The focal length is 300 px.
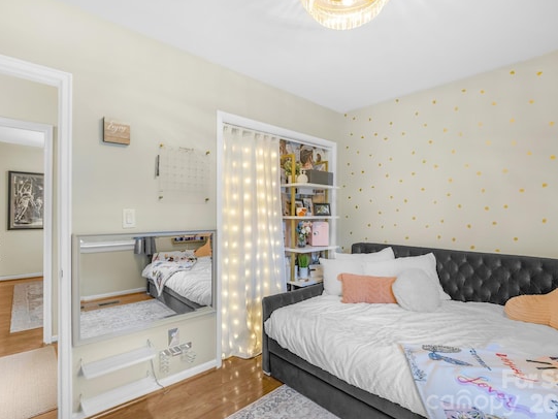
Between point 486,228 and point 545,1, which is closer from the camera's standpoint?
point 545,1

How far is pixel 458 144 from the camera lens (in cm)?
290

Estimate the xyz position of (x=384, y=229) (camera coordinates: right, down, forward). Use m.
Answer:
(1.20, 0.23, 3.44)

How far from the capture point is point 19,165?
5516mm

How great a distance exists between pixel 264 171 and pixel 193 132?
84 cm

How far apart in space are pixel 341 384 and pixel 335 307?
0.65m

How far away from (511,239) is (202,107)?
2863 millimetres

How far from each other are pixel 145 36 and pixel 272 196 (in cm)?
171

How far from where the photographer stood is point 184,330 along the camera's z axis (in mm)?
2388

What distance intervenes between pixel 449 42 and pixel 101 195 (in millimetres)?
2742

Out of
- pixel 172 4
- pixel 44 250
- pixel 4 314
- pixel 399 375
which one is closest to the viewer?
pixel 399 375

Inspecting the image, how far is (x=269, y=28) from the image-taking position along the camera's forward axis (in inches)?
83.7

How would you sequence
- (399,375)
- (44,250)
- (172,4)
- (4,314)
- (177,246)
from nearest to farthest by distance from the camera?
(399,375) → (172,4) → (177,246) → (44,250) → (4,314)

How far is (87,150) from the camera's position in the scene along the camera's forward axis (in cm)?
196

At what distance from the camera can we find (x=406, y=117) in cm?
327

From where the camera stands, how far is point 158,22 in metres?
2.07

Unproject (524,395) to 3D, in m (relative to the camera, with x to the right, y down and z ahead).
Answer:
(1.04, 0.79, 1.28)

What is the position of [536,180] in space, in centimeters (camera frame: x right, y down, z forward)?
(211, -24, 247)

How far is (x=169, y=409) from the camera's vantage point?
2.00 metres

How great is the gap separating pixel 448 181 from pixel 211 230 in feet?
7.57

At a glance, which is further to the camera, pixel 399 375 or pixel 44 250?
pixel 44 250

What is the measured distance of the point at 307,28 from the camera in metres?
2.11

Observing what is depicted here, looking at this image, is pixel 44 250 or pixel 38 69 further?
pixel 44 250
